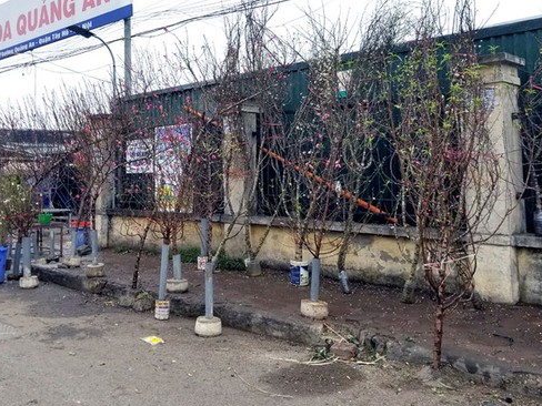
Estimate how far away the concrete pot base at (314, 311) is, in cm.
684.8
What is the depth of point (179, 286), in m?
8.656
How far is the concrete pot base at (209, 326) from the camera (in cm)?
693.8
